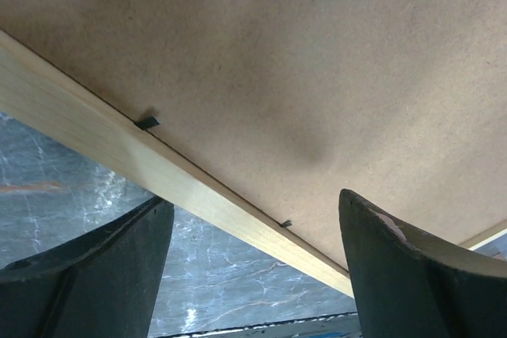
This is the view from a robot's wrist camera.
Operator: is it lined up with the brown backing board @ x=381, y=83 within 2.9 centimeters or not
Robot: no
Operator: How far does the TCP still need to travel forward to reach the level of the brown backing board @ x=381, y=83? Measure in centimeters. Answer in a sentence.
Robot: Along where the gripper points, the separation between its tips and the brown backing board @ x=381, y=83 is 3 centimeters.
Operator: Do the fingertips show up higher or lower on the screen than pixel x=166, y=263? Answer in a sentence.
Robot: In the image, the fingertips appear higher than pixel x=166, y=263.
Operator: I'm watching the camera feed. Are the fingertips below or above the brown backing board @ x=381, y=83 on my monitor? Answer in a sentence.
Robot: In the 2D image, the fingertips are below the brown backing board @ x=381, y=83.
